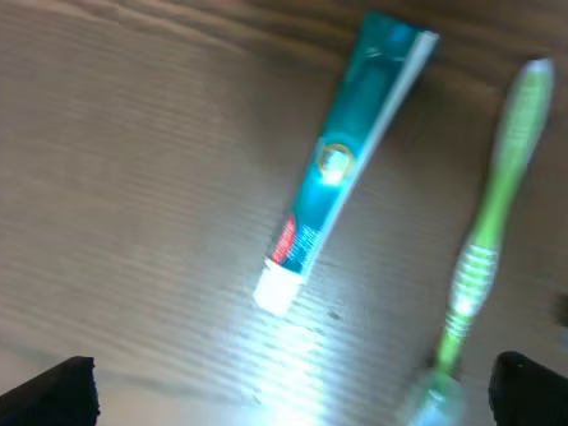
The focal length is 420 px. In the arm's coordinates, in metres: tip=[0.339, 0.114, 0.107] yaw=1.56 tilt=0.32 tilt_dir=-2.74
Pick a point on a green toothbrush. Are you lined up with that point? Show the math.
Green toothbrush: at (437, 401)
Spot straight below the gripper: (311, 265)
Offset right in the picture ≈ 0.066 m
Offset up in the picture ≈ -0.073 m
Picture right, in the arm's axes = (cos(yaw), sin(yaw)) = (cos(1.56), sin(1.56)) = (0.011, 1.000)
Picture up, in the arm's axes = (-sin(yaw), cos(yaw)) = (-1.000, 0.011)
Move = offset right × picture right + offset up × picture up = 0.066 × (0.011, 1.000) + (-0.073) × (-1.000, 0.011) = (0.074, 0.065) m
New position = tip + move = (0.339, 0.114) + (0.074, 0.065) = (0.413, 0.179) m
Distance to move = √(0.074² + 0.065²) = 0.098 m
Lined up (within 0.02 m)? 0.098 ≥ 0.02, so no
